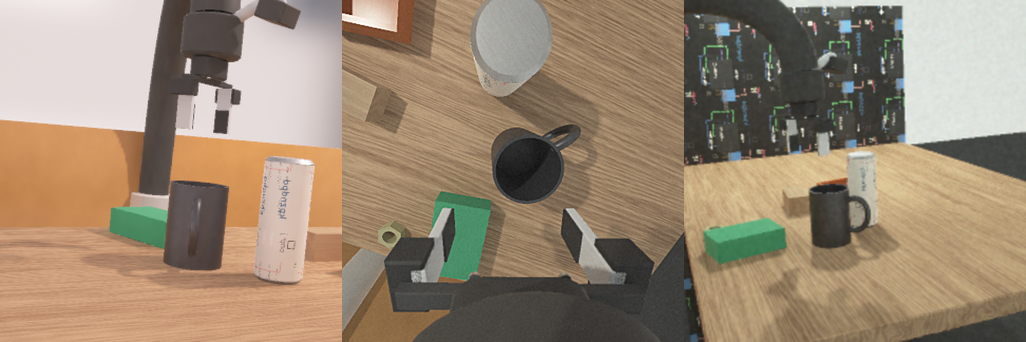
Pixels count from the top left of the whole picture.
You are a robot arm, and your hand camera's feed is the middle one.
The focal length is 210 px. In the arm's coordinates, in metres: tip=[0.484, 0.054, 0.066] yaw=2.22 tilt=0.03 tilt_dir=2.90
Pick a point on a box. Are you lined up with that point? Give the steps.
Box: at (467, 232)
Spot straight below the gripper: (497, 166)
Gap right in the picture ≈ -0.042 m
Gap up in the picture ≈ -0.084 m
Picture right, in the arm's axes = (cos(yaw), sin(yaw)) = (cos(2.22), sin(2.22)) = (-0.605, 0.797)
Picture up, in the arm's axes = (-sin(yaw), cos(yaw)) = (-0.797, -0.605)
Move = gap right * picture right + gap up * picture up = -0.042 * (-0.605, 0.797) + (-0.084) * (-0.797, -0.605) = (0.092, 0.017) m
Target = tip + move = (0.484, 0.054) + (0.092, 0.017) = (0.576, 0.071) m
Distance to move = sqrt(0.092^2 + 0.017^2) = 0.094 m
Lined up (within 0.02 m)? 0.094 >= 0.02, so no
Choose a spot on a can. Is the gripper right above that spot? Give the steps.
Can: at (509, 43)
Spot straight below the gripper: (497, 166)
Gap right in the picture ≈ 0.002 m
Gap up in the picture ≈ 0.113 m
Picture right, in the arm's axes = (cos(yaw), sin(yaw)) = (cos(2.22), sin(2.22)) = (-0.605, 0.797)
Picture up, in the arm's axes = (-sin(yaw), cos(yaw)) = (-0.797, -0.605)
Move = gap right * picture right + gap up * picture up = 0.002 * (-0.605, 0.797) + 0.113 * (-0.797, -0.605) = (-0.091, -0.067) m
Target = tip + move = (0.484, 0.054) + (-0.091, -0.067) = (0.393, -0.013) m
Distance to move = sqrt((-0.091)^2 + (-0.067)^2) = 0.113 m
Lined up (within 0.02 m)? 0.113 >= 0.02, so no
